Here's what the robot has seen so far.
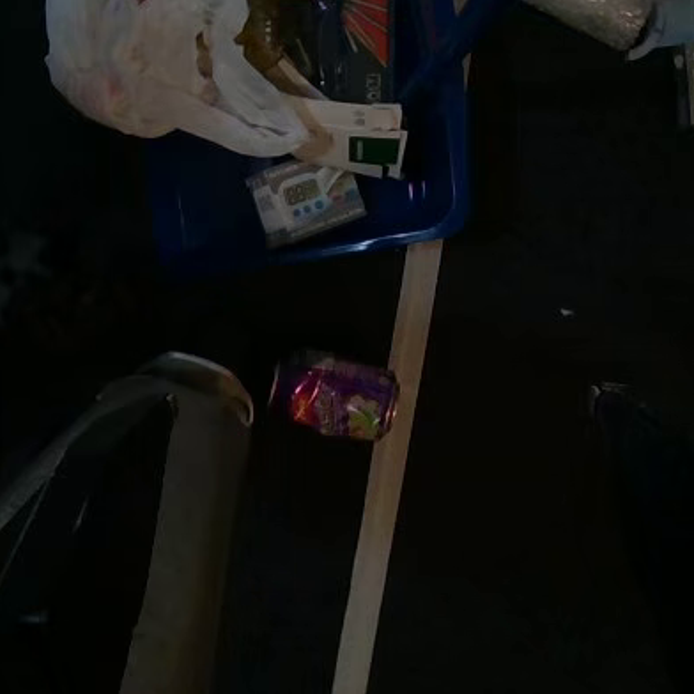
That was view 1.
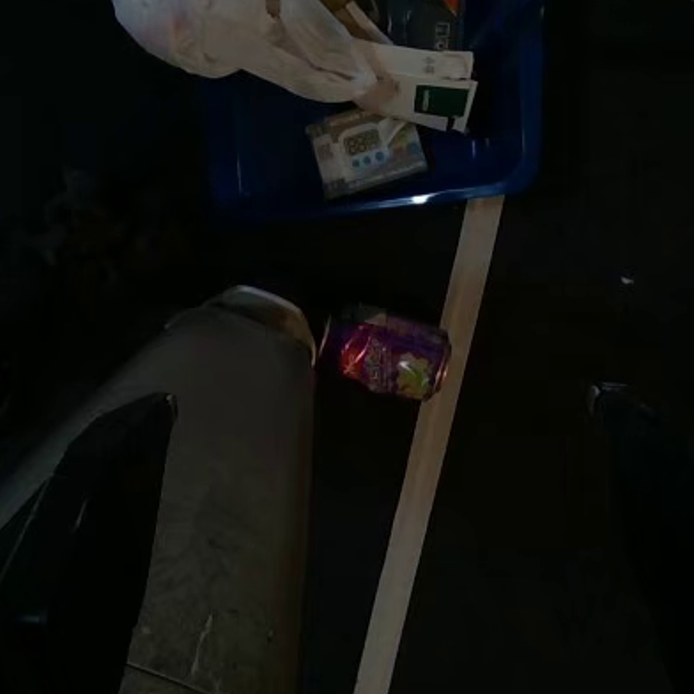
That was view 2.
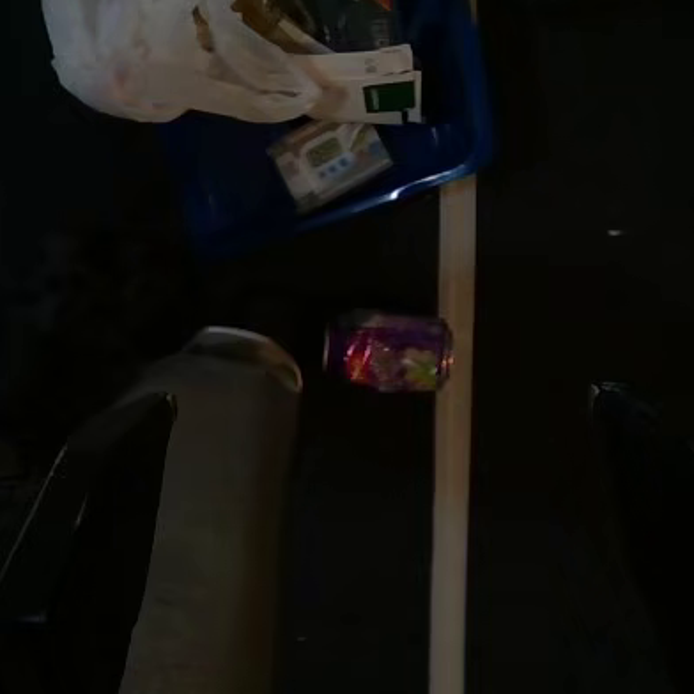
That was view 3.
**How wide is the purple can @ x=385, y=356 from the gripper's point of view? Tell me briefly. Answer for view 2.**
About 6.7 cm across.

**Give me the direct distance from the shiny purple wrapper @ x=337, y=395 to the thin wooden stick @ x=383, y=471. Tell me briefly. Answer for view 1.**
About 10.5 cm.

